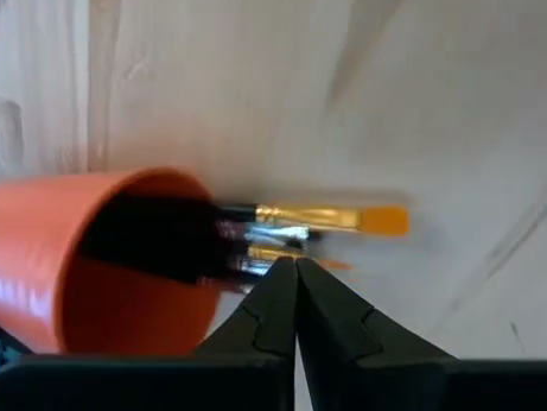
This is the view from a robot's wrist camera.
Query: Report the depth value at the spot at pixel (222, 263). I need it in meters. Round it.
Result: 0.17
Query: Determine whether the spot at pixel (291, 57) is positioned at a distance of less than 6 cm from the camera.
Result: No
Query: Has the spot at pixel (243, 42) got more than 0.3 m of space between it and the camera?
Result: No
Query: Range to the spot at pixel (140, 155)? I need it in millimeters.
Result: 176
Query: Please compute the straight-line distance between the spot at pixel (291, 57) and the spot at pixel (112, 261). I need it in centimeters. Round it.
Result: 14
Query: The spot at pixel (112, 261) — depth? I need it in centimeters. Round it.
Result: 20
